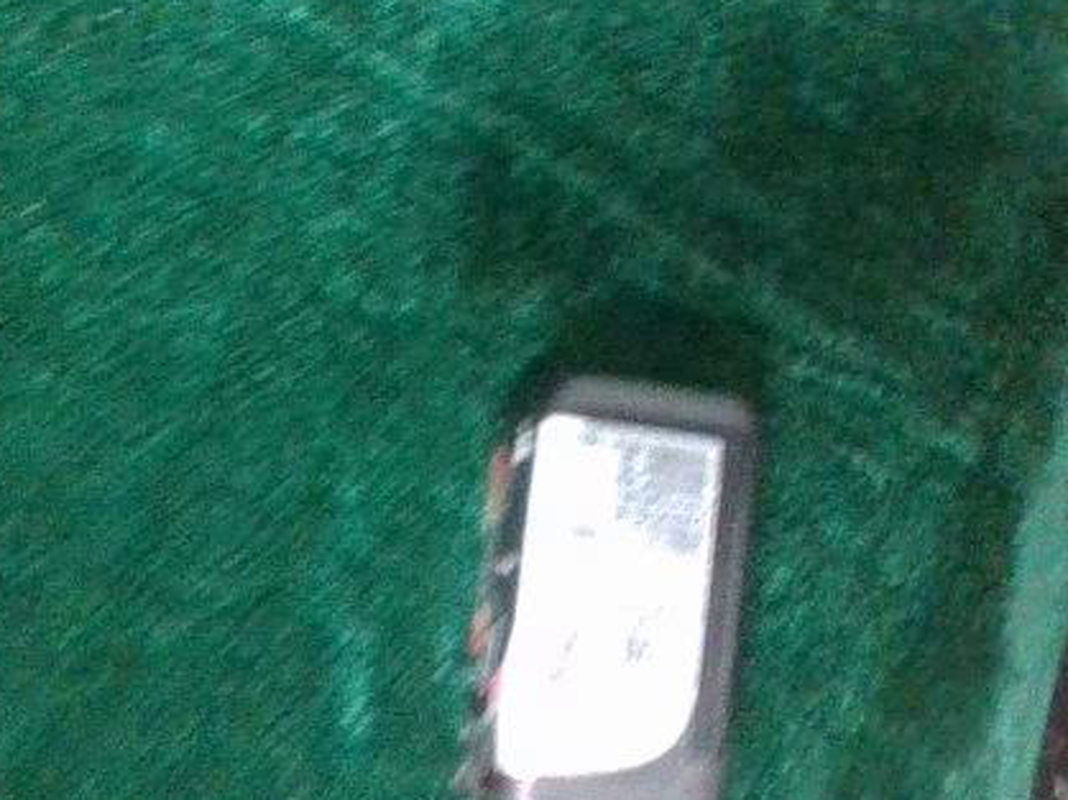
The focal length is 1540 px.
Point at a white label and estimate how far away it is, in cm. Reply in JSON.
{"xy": [604, 658], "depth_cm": 27.0}
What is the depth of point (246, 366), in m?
0.305
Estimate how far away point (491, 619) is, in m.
0.288
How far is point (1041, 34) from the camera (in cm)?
32.8
